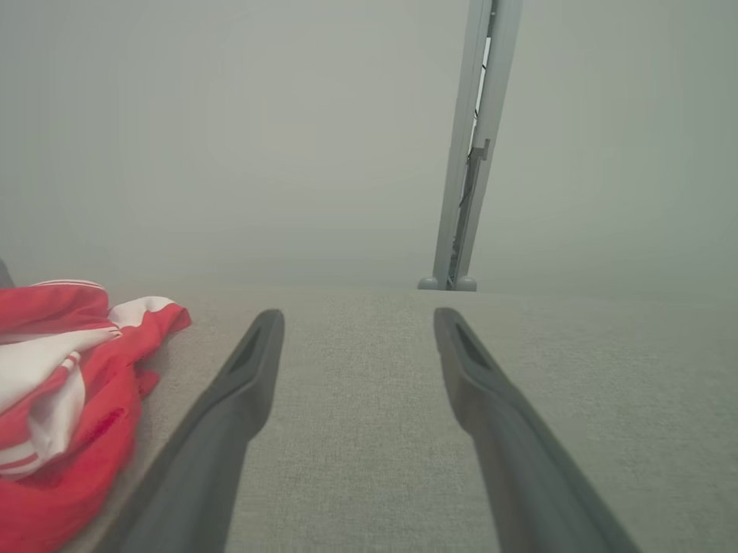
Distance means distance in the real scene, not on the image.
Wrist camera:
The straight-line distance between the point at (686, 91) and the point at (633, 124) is 8.5 centimeters.
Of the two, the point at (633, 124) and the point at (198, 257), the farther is the point at (198, 257).
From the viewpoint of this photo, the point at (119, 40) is 57.8 centimeters away.
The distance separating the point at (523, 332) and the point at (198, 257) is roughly 63.2 centimeters.
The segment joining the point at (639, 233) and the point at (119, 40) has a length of 93.9 centimeters.
